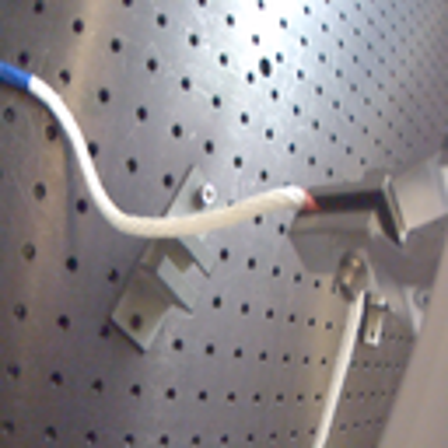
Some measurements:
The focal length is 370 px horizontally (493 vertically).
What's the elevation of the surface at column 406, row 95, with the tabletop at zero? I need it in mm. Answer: 0 millimetres
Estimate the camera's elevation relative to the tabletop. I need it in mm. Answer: 200 millimetres
